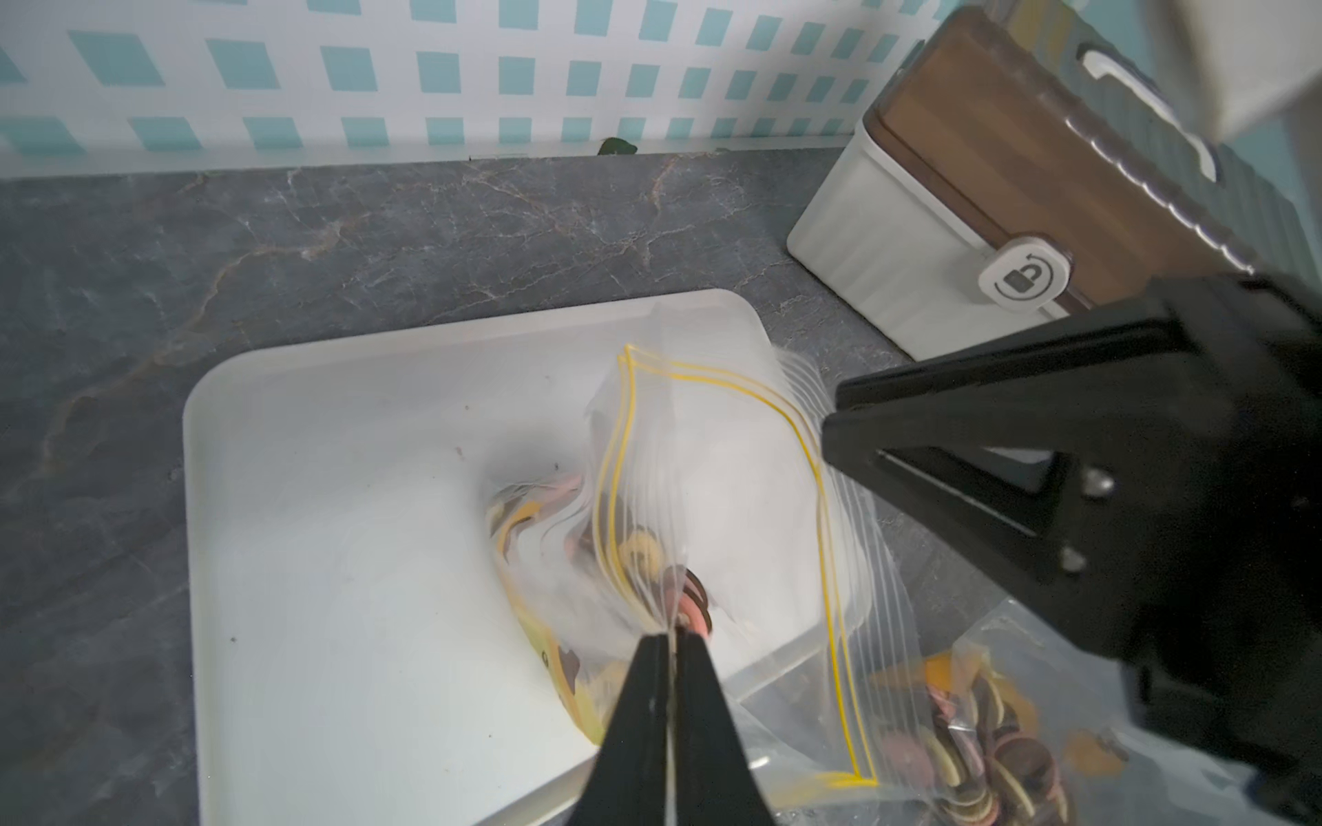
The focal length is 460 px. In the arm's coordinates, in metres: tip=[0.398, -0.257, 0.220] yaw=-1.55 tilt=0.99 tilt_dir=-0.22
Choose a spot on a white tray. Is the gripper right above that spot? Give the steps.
White tray: at (379, 707)
Where the gripper would land: (547, 660)
Error right in the image: about -0.080 m
Error up in the image: about -0.019 m
Image right, in the arm's axes = (cos(yaw), sin(yaw)) = (cos(-1.55), sin(-1.55)) = (0.021, -1.000)
Image up, in the arm's axes = (-sin(yaw), cos(yaw)) = (1.000, 0.021)
Move = error right * image right + error up * image up = -0.080 * (0.021, -1.000) + (-0.019) * (1.000, 0.021) = (-0.021, 0.080) m
Goal = tip + move = (0.398, -0.257) + (-0.021, 0.080) = (0.377, -0.177) m
Length of the move = sqrt((-0.021)^2 + 0.080^2) = 0.083 m
Lined up (within 0.02 m)? 0.083 >= 0.02, so no
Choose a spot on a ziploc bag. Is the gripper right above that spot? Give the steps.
Ziploc bag: at (741, 543)
Where the gripper would land: (547, 660)
Error right in the image: about 0.128 m
Error up in the image: about 0.068 m
Image right, in the arm's axes = (cos(yaw), sin(yaw)) = (cos(-1.55), sin(-1.55)) = (0.021, -1.000)
Image up, in the arm's axes = (-sin(yaw), cos(yaw)) = (1.000, 0.021)
Move = error right * image right + error up * image up = 0.128 * (0.021, -1.000) + 0.068 * (1.000, 0.021) = (0.071, -0.127) m
Goal = tip + move = (0.398, -0.257) + (0.071, -0.127) = (0.469, -0.384) m
Length of the move = sqrt(0.071^2 + (-0.127)^2) = 0.145 m
Lined up (within 0.02 m)? 0.145 >= 0.02, so no
